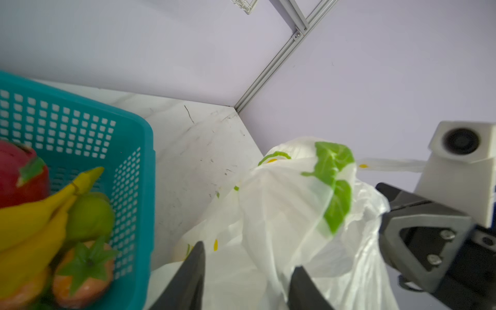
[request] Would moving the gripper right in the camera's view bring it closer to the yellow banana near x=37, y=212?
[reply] no
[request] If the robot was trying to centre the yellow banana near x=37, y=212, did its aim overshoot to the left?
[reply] no
